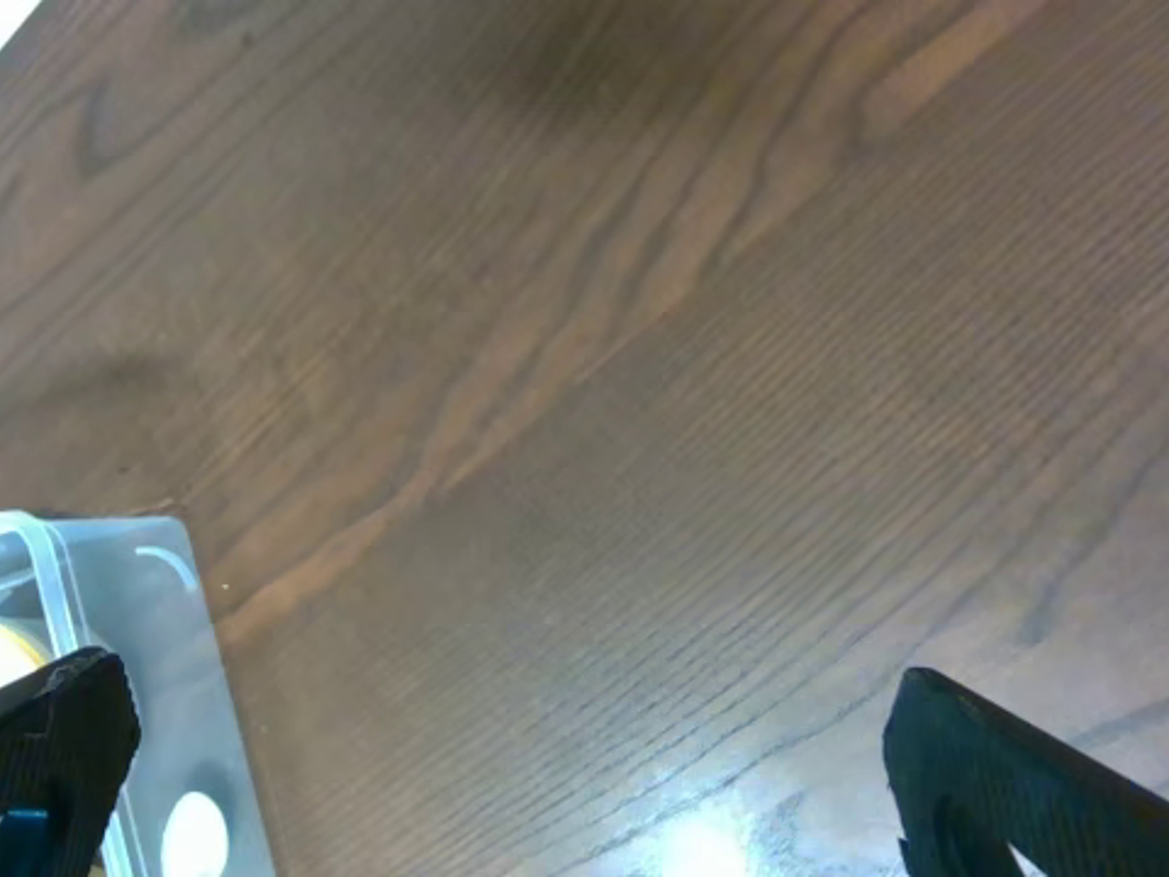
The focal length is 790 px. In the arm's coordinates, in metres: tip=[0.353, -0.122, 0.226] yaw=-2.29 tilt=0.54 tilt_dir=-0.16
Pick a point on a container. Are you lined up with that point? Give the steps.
Container: at (81, 581)
Going straight down, the gripper lands at: (677, 536)
Gap right in the picture ≈ -0.218 m
Gap up in the picture ≈ -0.018 m
Picture right, in the arm's axes = (cos(yaw), sin(yaw)) = (cos(-2.29), sin(-2.29)) = (-0.659, -0.752)
Picture up, in the arm's axes = (-sin(yaw), cos(yaw)) = (0.752, -0.659)
Move = gap right · picture right + gap up · picture up = -0.218 · (-0.659, -0.752) + (-0.018) · (0.752, -0.659) = (0.130, 0.176) m
Target = tip + move = (0.353, -0.122) + (0.130, 0.176) = (0.483, 0.054) m
Length of the move = √(0.130² + 0.176²) = 0.219 m
Lined up (within 0.02 m)? 0.219 ≥ 0.02, so no
